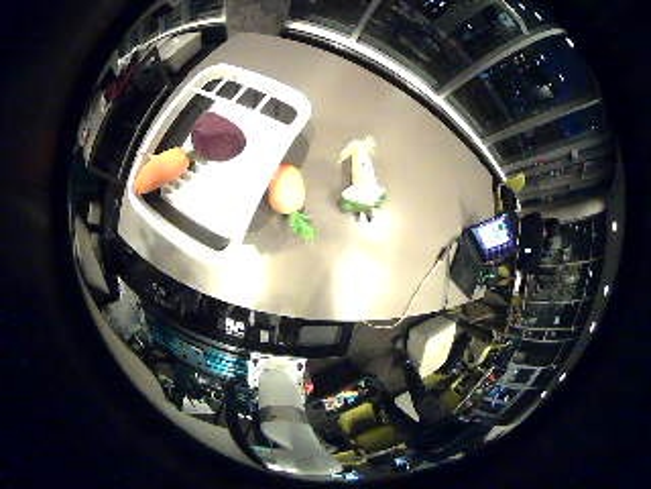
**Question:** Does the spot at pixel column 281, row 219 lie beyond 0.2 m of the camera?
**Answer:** yes

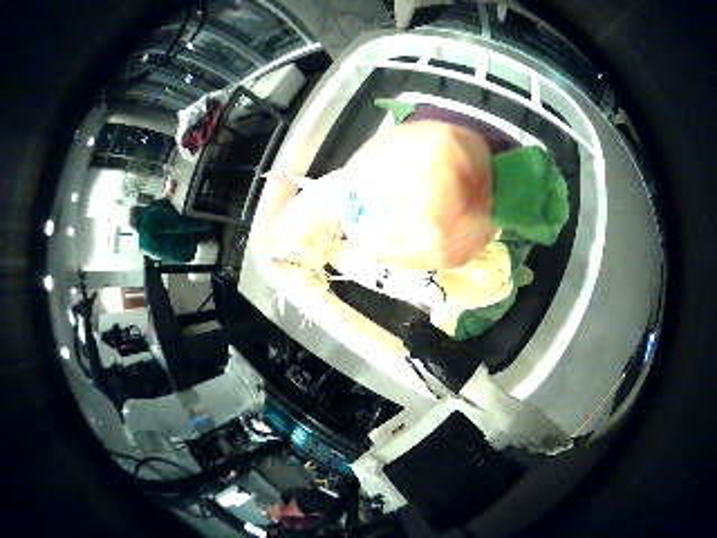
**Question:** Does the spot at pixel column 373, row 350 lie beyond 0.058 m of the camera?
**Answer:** yes

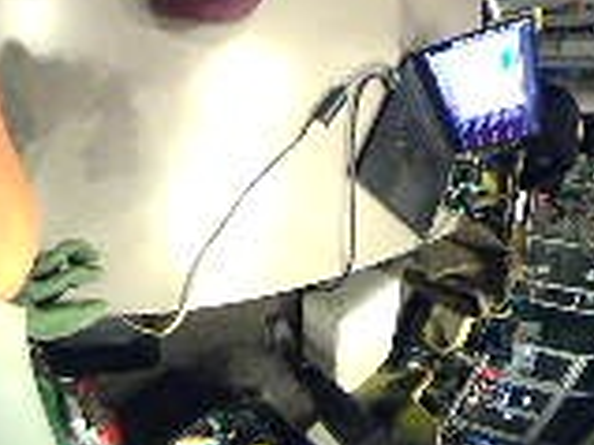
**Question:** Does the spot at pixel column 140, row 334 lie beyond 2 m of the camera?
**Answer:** no

